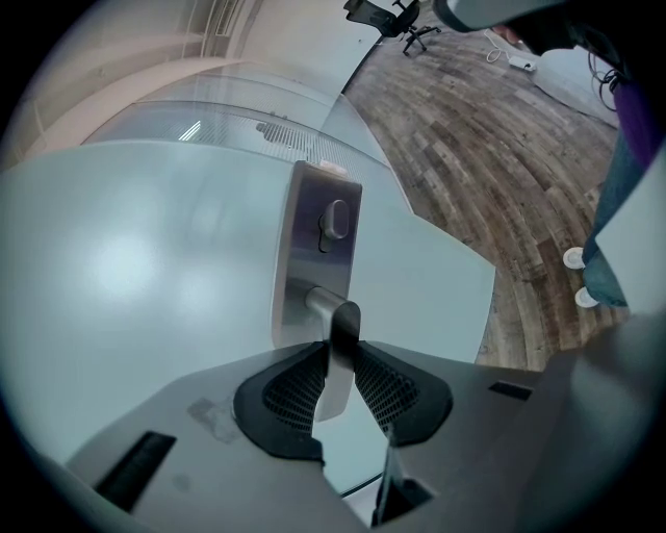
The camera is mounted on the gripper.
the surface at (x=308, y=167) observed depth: 4.9 in
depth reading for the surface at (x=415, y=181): 44.3 in
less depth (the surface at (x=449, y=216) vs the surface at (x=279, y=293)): The surface at (x=279, y=293)
